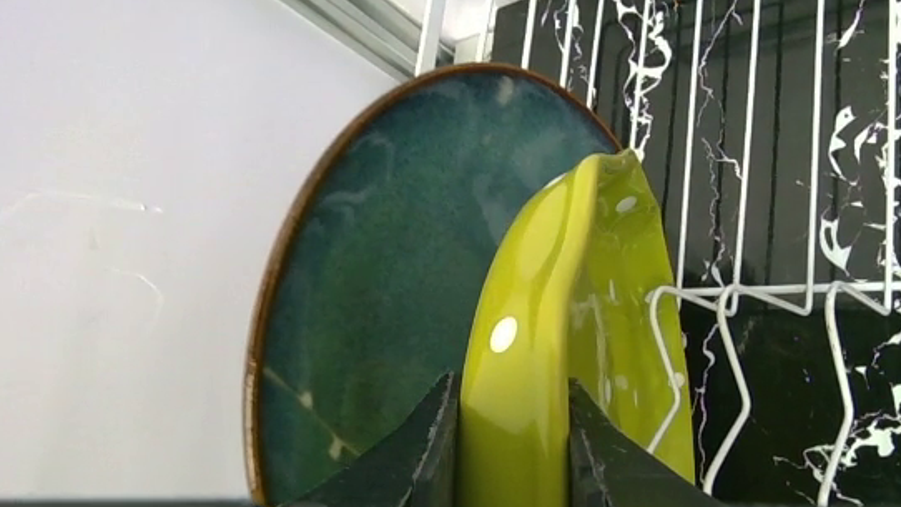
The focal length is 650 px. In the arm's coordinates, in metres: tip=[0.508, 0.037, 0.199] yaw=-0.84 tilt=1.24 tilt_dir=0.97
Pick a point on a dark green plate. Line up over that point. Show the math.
Dark green plate: pixel (398, 221)
Going straight down, the gripper lands at: (743, 455)
Offset right in the picture ≈ -0.042 m
Offset up in the picture ≈ 0.054 m
Picture right, in the arm's axes = (cos(yaw), sin(yaw)) = (cos(-0.84), sin(-0.84)) = (0.667, -0.745)
Picture up, in the arm's axes = (-sin(yaw), cos(yaw)) = (0.745, 0.667)
Move = offset right * picture right + offset up * picture up = -0.042 * (0.667, -0.745) + 0.054 * (0.745, 0.667) = (0.012, 0.067) m
New position = tip + move = (0.508, 0.037) + (0.012, 0.067) = (0.520, 0.104) m
Distance to move = sqrt(0.012^2 + 0.067^2) = 0.068 m
Lined up before moving (within 0.02 m)? 0.068 >= 0.02, so no
